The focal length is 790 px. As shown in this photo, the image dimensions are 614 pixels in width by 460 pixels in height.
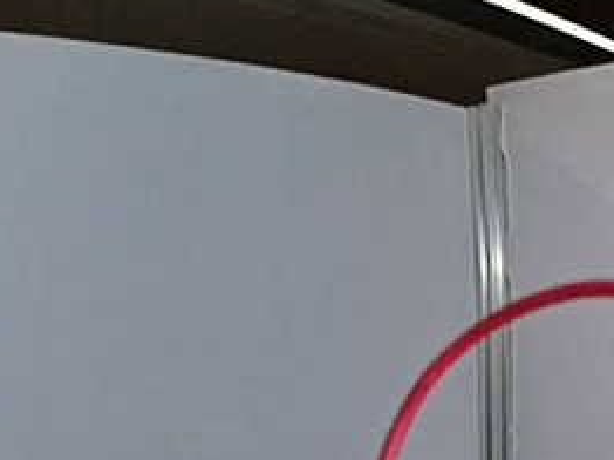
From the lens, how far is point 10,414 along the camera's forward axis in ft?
2.092

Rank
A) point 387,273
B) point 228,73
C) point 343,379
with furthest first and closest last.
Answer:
point 387,273 → point 343,379 → point 228,73

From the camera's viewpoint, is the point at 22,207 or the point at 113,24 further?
the point at 113,24

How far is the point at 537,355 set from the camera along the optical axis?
3.184 feet

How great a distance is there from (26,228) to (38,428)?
175 mm

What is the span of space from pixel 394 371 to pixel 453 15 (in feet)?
10.741

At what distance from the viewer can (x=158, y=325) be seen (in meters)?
0.735

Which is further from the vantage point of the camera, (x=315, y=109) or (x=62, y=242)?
(x=315, y=109)

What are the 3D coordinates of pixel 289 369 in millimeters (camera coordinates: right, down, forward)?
(-19, 147, 824)

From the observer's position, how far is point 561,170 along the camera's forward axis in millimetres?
956

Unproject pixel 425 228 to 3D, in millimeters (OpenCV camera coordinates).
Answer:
(147, -2, 972)

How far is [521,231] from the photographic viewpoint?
100.2 cm

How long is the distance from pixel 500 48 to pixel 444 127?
3.542 meters

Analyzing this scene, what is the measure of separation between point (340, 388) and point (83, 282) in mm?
324

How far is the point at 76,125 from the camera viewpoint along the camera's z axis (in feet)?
2.302

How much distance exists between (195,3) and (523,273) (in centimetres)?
252.1

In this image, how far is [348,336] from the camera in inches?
34.62

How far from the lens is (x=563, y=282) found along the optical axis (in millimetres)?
947

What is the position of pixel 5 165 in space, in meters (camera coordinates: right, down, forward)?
(-0.263, -0.060, 0.658)

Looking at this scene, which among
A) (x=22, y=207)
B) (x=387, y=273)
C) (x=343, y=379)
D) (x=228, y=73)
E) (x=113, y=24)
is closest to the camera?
(x=22, y=207)

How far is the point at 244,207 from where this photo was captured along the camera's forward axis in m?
0.810

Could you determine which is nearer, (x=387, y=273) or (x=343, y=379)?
(x=343, y=379)

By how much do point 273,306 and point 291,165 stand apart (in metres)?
0.154
